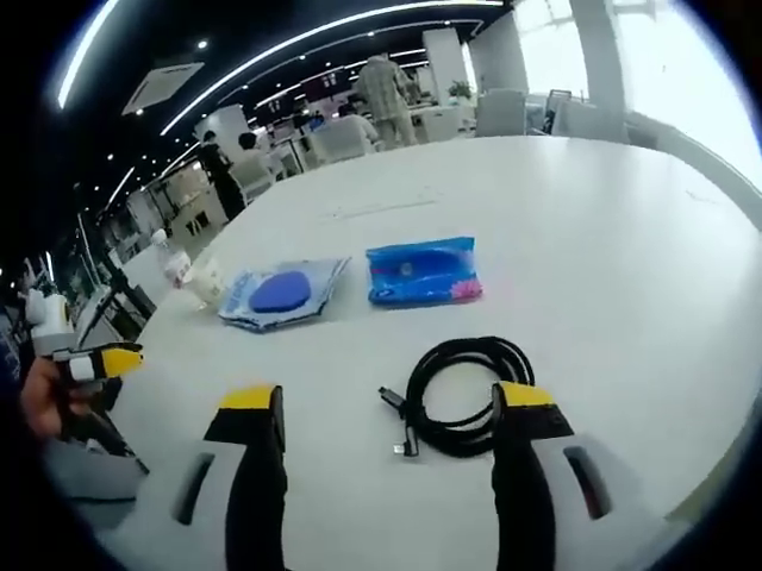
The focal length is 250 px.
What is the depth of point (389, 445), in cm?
17.1
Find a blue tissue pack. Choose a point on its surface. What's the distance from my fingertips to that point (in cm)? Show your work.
Where the fingertips would meet: pixel (406, 384), depth ≈ 12.8 cm
Blue tissue pack: pixel (426, 273), depth ≈ 28.6 cm
Ahead = object depth − fingertip depth = 28.6 − 12.8 = 15.8 cm
Right of the fingertips ≈ 3.6 cm
Down from the fingertips ≈ -6.5 cm
Total distance = √(ahead² + right² + down²) = √(15.8² + 3.6² + (-6.5)²) = 17.5 cm
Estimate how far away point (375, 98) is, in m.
2.042
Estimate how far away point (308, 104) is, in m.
2.571
